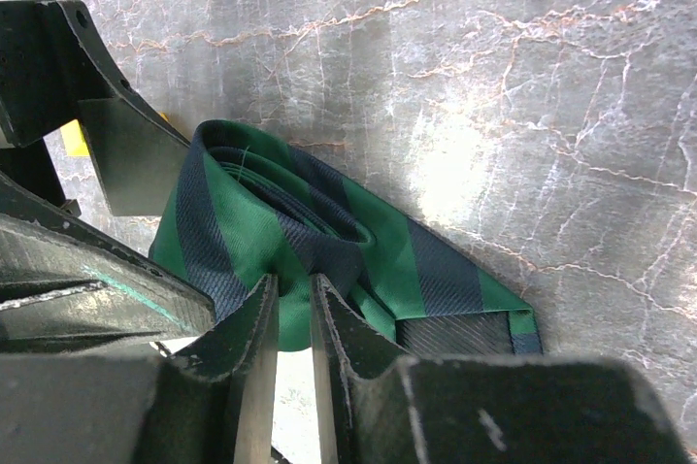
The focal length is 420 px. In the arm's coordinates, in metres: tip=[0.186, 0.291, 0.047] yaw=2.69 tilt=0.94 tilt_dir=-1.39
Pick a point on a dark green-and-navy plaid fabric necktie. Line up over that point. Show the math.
Dark green-and-navy plaid fabric necktie: at (268, 214)
Going straight down, the gripper lands at: (294, 281)
Offset right in the image ≈ -0.001 m
Offset up in the image ≈ 0.025 m
Image right, in the arm's axes = (cos(yaw), sin(yaw)) = (cos(2.69), sin(2.69)) = (-0.900, 0.436)
Image up, in the arm's axes = (-sin(yaw), cos(yaw)) = (-0.436, -0.900)
Move = offset right × image right + offset up × image up = -0.001 × (-0.900, 0.436) + 0.025 × (-0.436, -0.900) = (-0.010, -0.023) m
Target = tip + move = (0.186, 0.291) + (-0.010, -0.023) = (0.176, 0.268) m
Length of the move = √((-0.010)² + (-0.023)²) = 0.025 m
Lined up before moving (within 0.02 m)? 0.025 ≥ 0.02, so no
